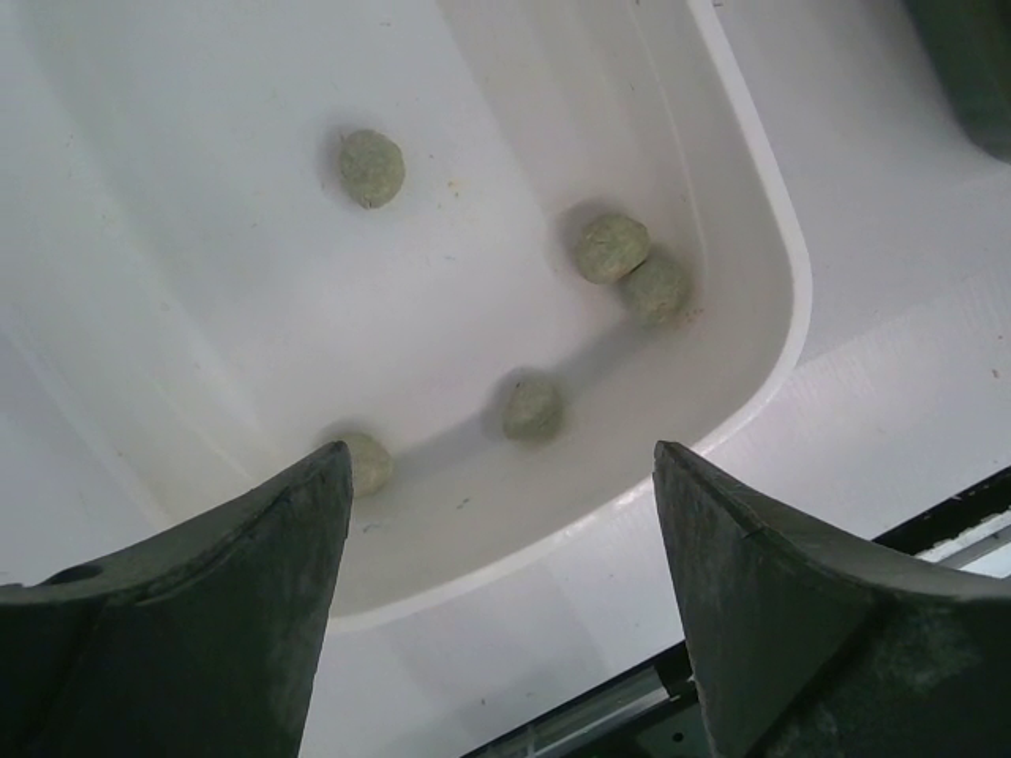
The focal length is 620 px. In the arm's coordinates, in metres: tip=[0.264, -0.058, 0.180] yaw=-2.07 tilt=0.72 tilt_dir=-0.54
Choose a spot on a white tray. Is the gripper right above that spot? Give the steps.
White tray: pixel (215, 315)
Where the gripper would land: (492, 366)
Offset right in the image ≈ -0.136 m
Offset up in the image ≈ 0.027 m
Image right, in the arm's axes = (cos(yaw), sin(yaw)) = (cos(-2.07), sin(-2.07)) = (-0.479, -0.878)
Image up, in the arm's axes = (-sin(yaw), cos(yaw)) = (0.878, -0.479)
Move = offset right × image right + offset up × image up = -0.136 × (-0.479, -0.878) + 0.027 × (0.878, -0.479) = (0.089, 0.106) m
New position = tip + move = (0.264, -0.058) + (0.089, 0.106) = (0.353, 0.048) m
Distance to move = √(0.089² + 0.106²) = 0.138 m
Lined up (within 0.02 m)? 0.138 ≥ 0.02, so no
